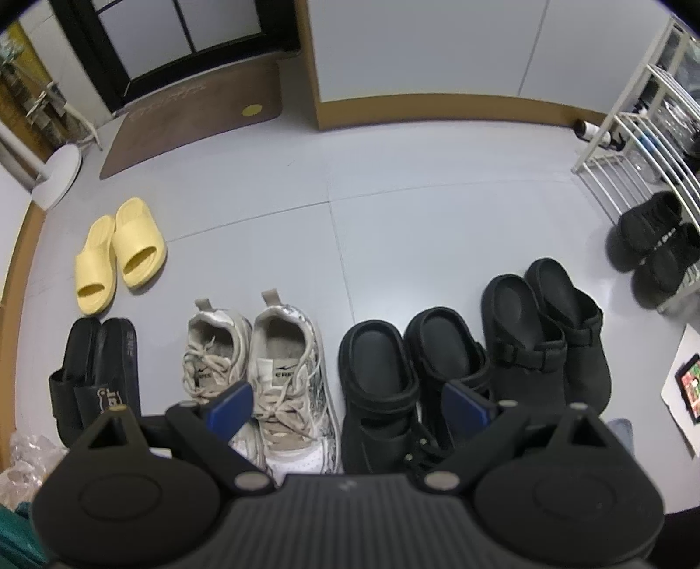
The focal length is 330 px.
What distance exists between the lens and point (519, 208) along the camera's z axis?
58.3cm

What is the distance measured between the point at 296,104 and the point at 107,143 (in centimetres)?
67.3

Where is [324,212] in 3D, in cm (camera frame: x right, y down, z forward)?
(-4.3, -17.9, 58.7)

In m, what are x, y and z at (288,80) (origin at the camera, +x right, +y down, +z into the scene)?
(-0.174, -0.675, 0.771)

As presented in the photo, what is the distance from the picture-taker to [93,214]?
25.17 inches

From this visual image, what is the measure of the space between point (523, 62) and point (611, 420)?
0.779 m

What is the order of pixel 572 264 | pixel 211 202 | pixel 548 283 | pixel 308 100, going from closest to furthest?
pixel 548 283, pixel 572 264, pixel 211 202, pixel 308 100

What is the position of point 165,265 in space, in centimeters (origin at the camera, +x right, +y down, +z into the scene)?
(-36.2, -8.5, 56.6)

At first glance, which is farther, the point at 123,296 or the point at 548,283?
the point at 123,296

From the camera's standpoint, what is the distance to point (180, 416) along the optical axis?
8.8cm

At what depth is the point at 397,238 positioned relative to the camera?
0.563 metres

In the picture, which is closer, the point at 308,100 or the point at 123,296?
the point at 123,296

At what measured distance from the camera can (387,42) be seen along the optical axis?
458mm

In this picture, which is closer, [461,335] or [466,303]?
[461,335]

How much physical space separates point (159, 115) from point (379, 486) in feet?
3.724

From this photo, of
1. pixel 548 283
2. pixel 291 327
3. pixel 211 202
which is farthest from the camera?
pixel 211 202

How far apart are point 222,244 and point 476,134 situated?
25.13 inches

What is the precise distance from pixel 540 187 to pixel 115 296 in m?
0.959

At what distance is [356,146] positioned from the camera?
2.127ft

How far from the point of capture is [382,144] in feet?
2.131

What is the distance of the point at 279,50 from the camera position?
2.687 ft

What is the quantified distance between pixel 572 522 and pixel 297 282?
1.716ft

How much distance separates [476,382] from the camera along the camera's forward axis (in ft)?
1.186
